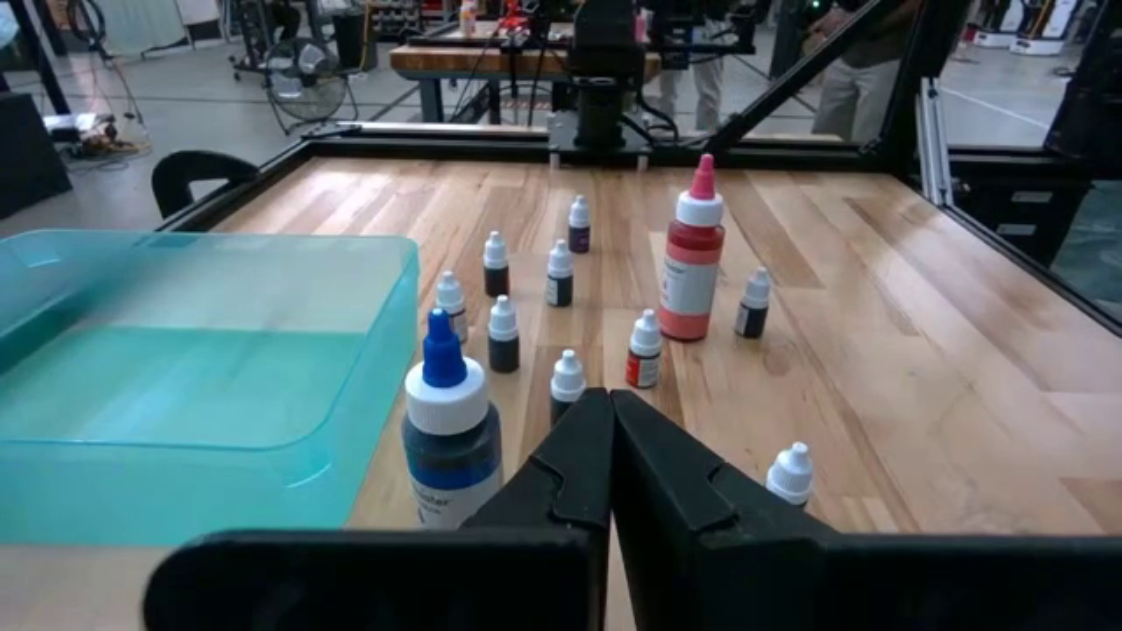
width of the red-topped bottle at column 695, row 235 - 0.033 m
the red-topped bottle at column 695, row 235 longest visible dimension - 0.120 m
less depth (the red-topped bottle at column 695, row 235 vs the blue-capped bottle at column 449, row 428) - the blue-capped bottle
camera-to-white cap at column 504, row 318 distance - 0.336 m
point-to-point distance the blue-capped bottle at column 449, row 428–the red-topped bottle at column 695, row 235 - 0.216 m
